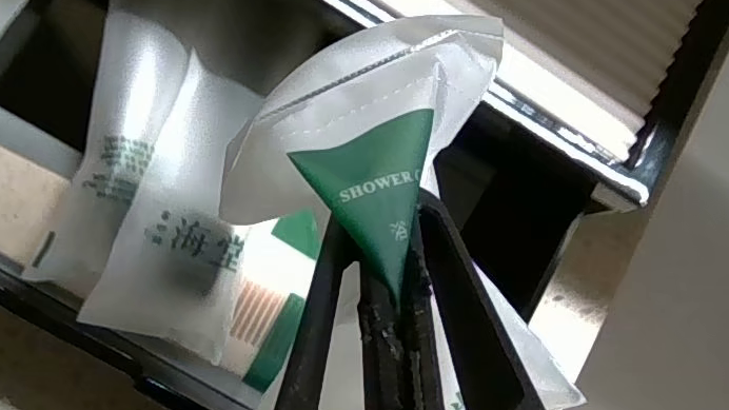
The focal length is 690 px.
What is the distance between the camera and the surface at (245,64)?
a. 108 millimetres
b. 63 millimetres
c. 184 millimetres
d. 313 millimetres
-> c
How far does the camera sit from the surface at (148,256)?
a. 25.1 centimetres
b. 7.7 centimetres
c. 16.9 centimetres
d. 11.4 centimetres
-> c
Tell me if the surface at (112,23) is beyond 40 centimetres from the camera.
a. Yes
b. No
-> b
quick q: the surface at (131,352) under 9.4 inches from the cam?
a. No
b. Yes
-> b
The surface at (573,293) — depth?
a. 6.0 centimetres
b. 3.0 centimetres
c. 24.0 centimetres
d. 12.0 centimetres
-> c
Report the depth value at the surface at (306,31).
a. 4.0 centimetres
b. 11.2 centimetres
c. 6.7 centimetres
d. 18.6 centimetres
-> d
